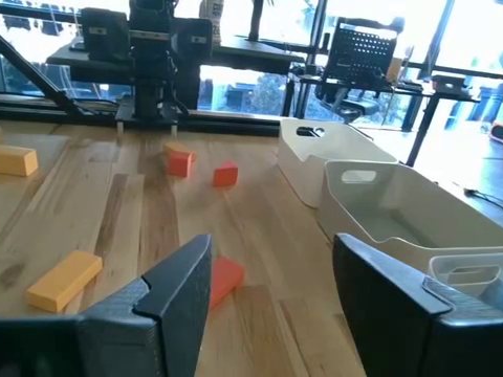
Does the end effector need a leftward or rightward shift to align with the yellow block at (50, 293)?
left
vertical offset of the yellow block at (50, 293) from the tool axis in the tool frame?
121 mm down
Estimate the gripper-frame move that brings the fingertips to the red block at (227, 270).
27 mm to the left, then 135 mm down, then 188 mm forward
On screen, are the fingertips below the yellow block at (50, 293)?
no
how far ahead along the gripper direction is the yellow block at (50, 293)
132 mm
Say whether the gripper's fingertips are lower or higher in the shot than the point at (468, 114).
lower
